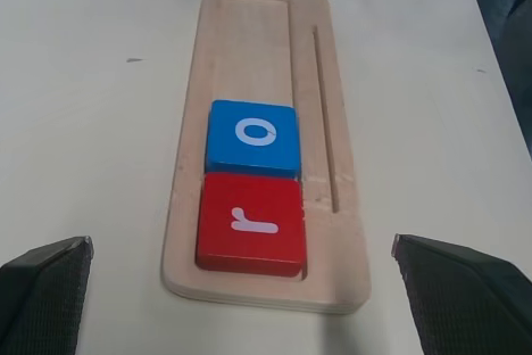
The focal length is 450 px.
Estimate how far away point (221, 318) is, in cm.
12.2
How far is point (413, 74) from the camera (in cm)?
19.3
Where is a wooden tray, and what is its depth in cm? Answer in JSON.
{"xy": [265, 38], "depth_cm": 19.5}
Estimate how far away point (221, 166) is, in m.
0.141
